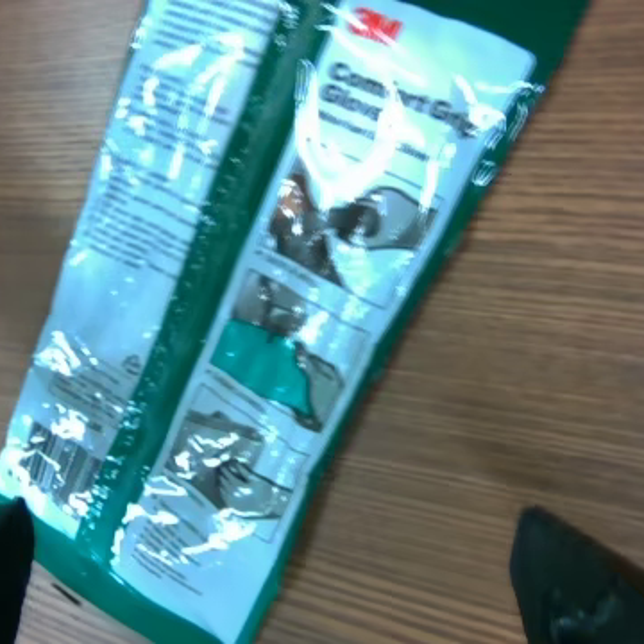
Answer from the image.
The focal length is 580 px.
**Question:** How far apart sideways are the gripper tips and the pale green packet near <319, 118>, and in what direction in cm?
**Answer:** 1.5 cm to the right

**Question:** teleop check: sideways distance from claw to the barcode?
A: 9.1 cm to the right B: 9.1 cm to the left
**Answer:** B: 9.1 cm to the left

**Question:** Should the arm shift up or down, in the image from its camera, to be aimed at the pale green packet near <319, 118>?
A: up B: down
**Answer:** A: up

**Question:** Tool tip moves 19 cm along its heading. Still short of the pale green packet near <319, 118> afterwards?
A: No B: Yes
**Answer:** A: No

